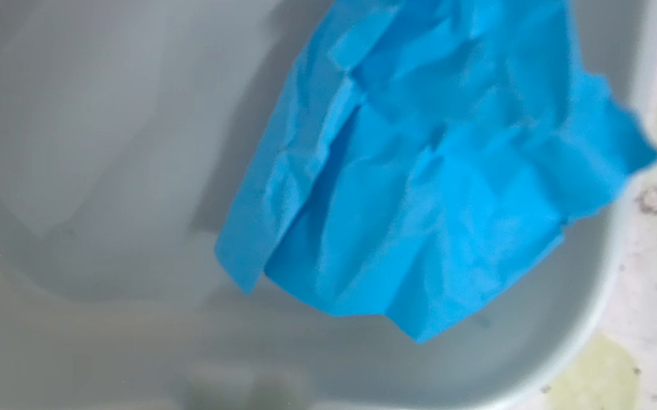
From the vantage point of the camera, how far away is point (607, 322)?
0.374 ft

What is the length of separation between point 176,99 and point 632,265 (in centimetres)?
10.4

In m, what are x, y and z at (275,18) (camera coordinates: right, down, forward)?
(-0.010, -0.032, 0.076)

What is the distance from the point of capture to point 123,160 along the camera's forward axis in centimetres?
7.8

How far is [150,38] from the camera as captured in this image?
0.074 m

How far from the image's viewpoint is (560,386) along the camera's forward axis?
11.8cm

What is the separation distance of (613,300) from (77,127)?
0.122 meters

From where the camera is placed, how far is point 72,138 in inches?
2.96

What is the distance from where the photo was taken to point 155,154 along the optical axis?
7.9 cm

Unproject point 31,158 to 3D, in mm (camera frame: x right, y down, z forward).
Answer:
(-59, -9, 75)

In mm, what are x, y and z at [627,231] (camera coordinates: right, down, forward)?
(62, 5, 107)

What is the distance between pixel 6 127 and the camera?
0.072m

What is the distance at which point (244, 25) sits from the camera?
7.6cm

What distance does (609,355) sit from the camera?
0.384 ft
